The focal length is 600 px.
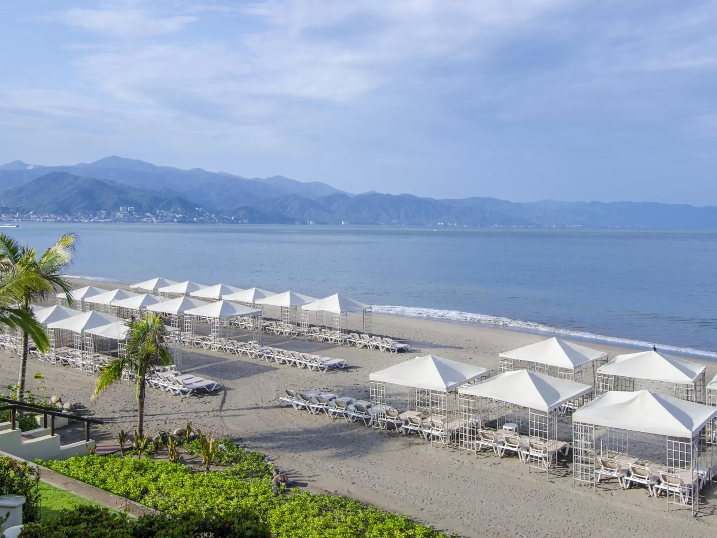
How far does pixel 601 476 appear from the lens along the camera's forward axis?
9.71 m

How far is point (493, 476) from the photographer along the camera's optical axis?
9.96 metres

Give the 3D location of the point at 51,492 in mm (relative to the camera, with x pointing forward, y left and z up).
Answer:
(6948, 3586, -2609)

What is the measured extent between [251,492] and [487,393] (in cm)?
474

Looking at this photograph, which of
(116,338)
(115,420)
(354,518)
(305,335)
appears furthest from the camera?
(305,335)

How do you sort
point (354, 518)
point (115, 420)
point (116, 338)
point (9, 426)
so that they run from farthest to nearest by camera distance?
point (116, 338)
point (115, 420)
point (9, 426)
point (354, 518)

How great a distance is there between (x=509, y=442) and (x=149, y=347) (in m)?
6.56

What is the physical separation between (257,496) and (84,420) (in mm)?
3459

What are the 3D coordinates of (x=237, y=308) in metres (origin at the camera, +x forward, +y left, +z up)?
(20.02, 4.07, -1.32)

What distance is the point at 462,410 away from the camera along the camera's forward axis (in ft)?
42.5

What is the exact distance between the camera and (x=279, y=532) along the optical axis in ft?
22.5

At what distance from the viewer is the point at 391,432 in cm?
1217

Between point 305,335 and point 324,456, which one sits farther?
point 305,335

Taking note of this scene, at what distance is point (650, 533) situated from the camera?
807cm

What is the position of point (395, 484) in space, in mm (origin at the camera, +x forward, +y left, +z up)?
(9600, -598, -3455)

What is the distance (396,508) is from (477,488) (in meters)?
1.56

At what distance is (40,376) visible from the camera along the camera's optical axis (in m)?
12.5

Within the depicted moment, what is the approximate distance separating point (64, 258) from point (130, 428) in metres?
3.62

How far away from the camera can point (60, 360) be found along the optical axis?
1761 cm

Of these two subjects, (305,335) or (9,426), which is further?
(305,335)

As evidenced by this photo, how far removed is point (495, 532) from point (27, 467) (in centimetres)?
582

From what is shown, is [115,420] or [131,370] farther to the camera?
[115,420]

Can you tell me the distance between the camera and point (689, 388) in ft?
45.5
